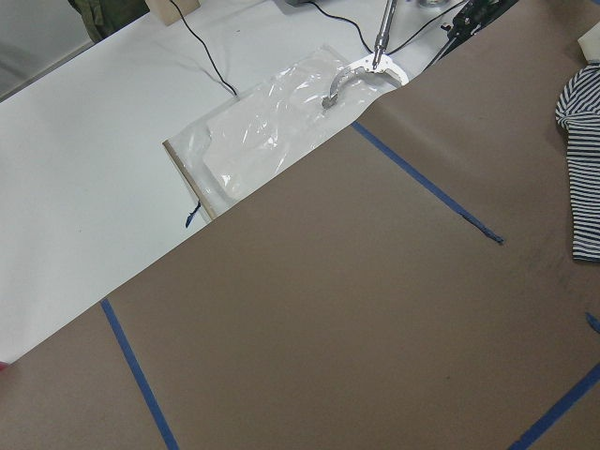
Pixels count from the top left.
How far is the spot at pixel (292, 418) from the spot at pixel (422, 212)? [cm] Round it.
27 cm
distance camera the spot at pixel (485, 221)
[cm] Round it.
50 cm
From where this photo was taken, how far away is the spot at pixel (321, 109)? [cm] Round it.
77 cm
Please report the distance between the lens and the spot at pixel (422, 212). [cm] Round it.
52 cm
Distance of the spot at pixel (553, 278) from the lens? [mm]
452 mm
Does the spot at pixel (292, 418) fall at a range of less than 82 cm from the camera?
yes
